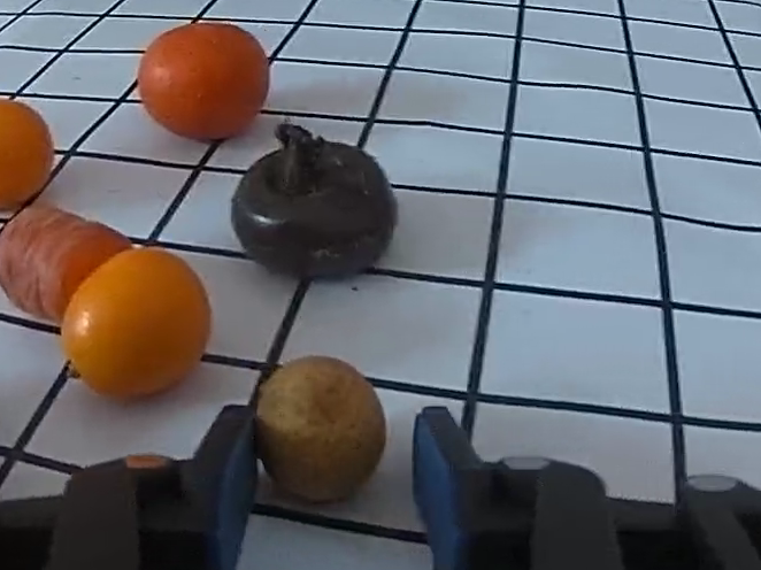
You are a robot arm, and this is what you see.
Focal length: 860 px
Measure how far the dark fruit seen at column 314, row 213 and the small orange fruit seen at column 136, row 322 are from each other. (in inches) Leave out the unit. 2.3
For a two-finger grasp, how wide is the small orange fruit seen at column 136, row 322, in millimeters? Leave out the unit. 35
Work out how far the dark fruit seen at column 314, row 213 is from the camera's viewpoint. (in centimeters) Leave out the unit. 21.5
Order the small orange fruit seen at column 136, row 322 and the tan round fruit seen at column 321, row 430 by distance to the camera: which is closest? tan round fruit
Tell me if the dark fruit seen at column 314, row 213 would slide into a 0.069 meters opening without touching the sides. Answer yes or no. Yes
